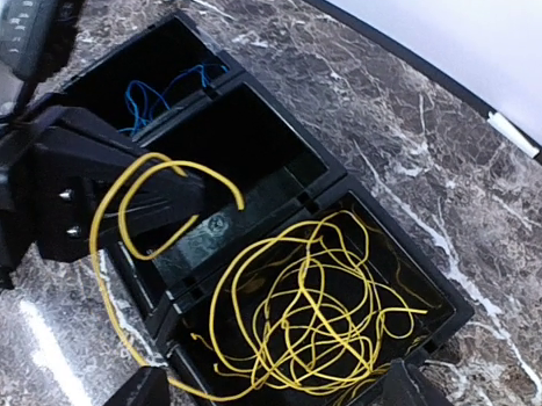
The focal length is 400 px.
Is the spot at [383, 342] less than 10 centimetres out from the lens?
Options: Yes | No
No
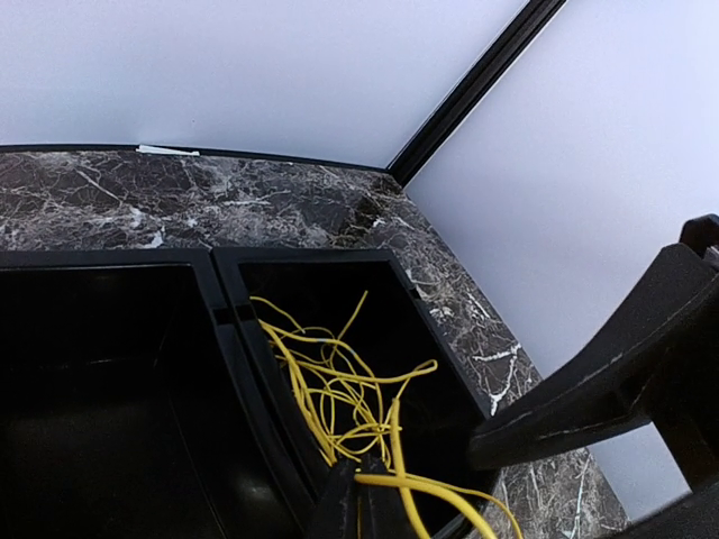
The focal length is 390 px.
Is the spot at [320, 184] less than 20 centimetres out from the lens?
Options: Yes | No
No
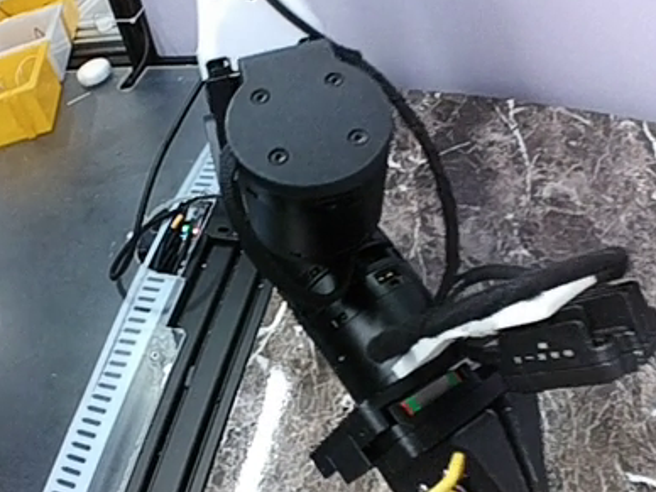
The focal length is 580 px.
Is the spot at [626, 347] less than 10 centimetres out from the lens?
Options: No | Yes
No
